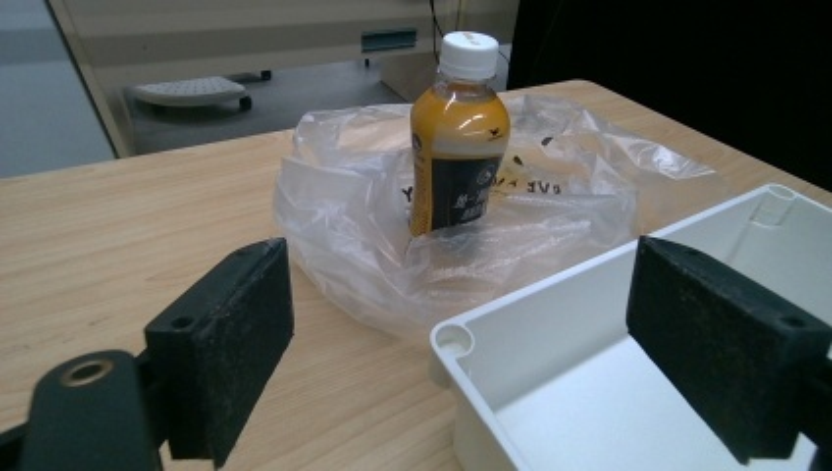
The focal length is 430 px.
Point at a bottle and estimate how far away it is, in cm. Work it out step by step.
Location: (460, 126)
Endpoints: (413, 134), (509, 134)
Apparent span = 509 - 413 = 96 px
True span ~ 5.3 cm
Distance from the camera = focal length * true span / apparent span = 430 * 5.3 / 96 = 23.7 cm
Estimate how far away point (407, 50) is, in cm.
155.0
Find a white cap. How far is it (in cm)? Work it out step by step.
Location: (469, 48)
Endpoints: (440, 55), (497, 55)
Apparent span = 497 - 440 = 57 px
True span ~ 2.9 cm
Distance from the camera = focal length * true span / apparent span = 430 * 2.9 / 57 = 21.9 cm
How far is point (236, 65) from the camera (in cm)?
130.9
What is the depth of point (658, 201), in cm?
33.6
